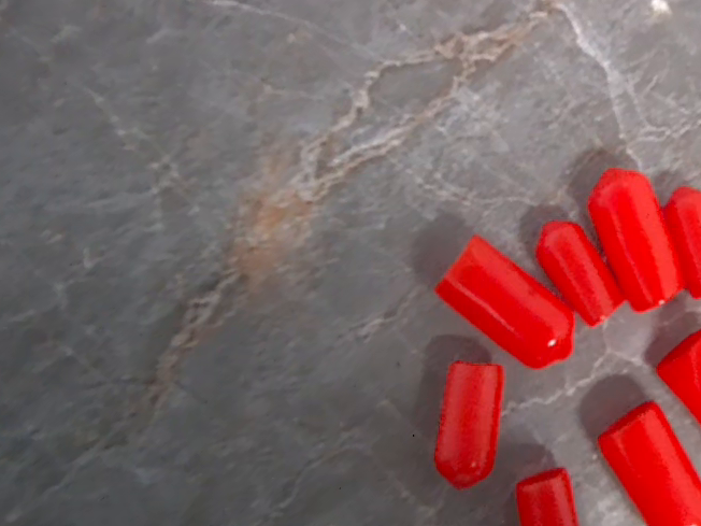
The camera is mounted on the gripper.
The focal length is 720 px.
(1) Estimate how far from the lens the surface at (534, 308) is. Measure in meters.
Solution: 0.114 m
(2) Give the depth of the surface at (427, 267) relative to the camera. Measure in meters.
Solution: 0.124 m
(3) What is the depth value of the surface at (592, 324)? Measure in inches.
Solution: 4.5 in
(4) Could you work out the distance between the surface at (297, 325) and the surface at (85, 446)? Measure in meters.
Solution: 0.033 m
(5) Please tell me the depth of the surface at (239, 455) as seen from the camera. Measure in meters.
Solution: 0.125 m
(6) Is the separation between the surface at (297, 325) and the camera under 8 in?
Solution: yes
